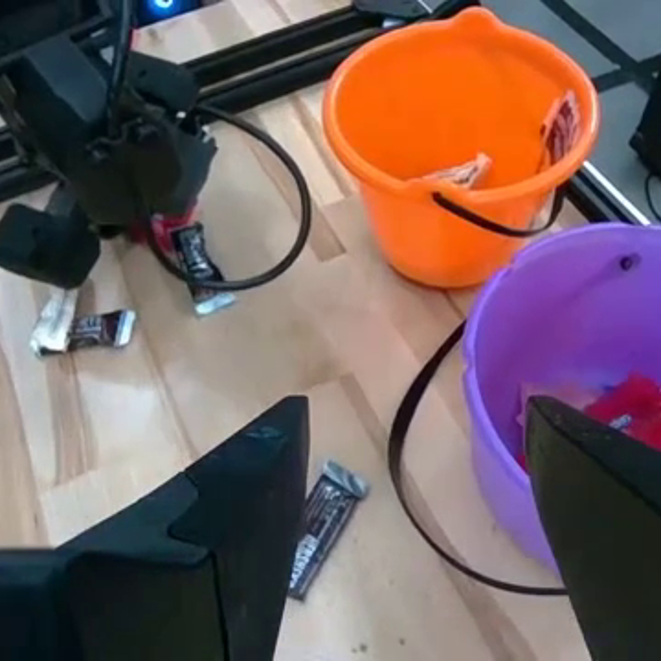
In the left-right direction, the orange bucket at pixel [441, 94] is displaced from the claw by 3.7 cm to the right.
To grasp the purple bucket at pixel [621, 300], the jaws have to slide right.
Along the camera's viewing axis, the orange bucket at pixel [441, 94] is 44.1 cm out.
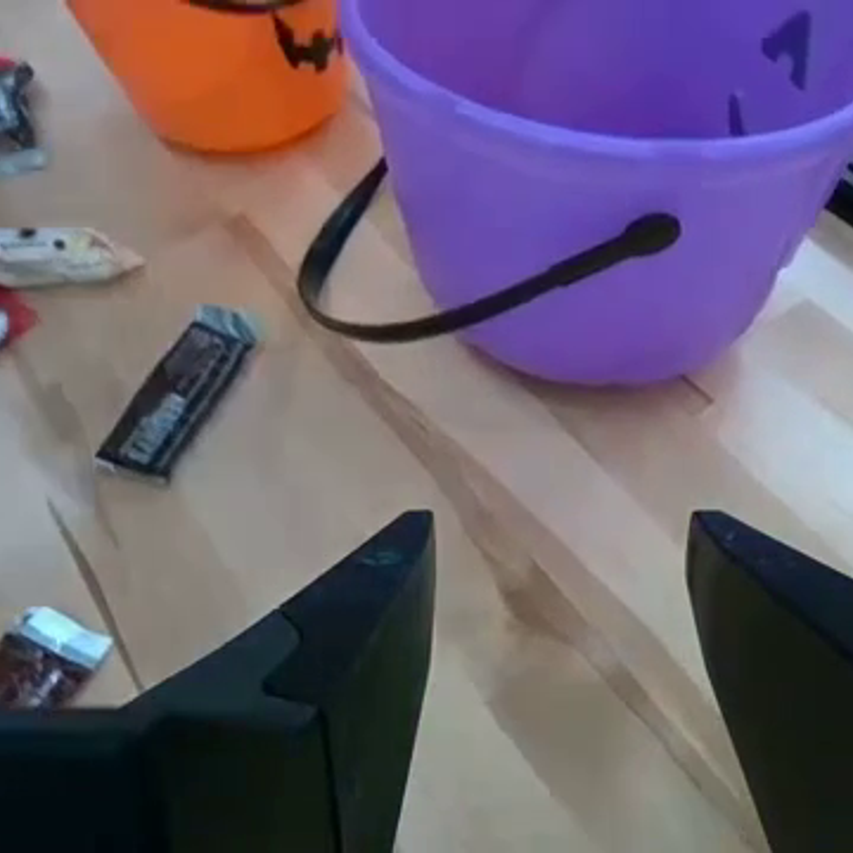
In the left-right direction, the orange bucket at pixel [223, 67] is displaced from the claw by 14.0 cm to the left.
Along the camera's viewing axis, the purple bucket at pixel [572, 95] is 34.9 cm out.
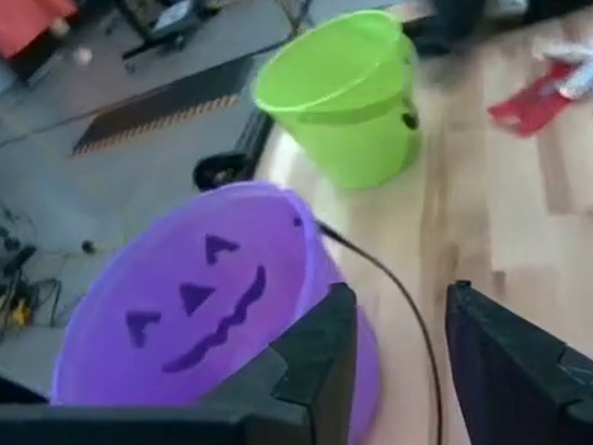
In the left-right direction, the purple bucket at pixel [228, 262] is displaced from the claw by 10.9 cm to the left.
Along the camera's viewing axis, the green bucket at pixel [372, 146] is 43.8 cm out.
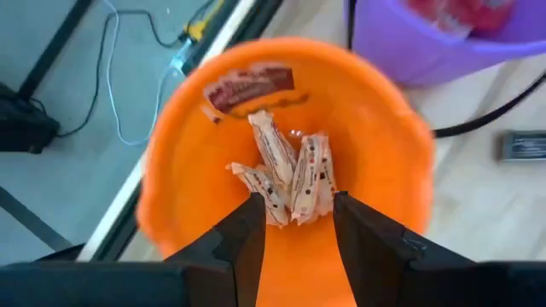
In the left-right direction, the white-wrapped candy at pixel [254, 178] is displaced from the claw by 3.0 cm to the left.
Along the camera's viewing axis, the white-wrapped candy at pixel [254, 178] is 25.6 cm out.
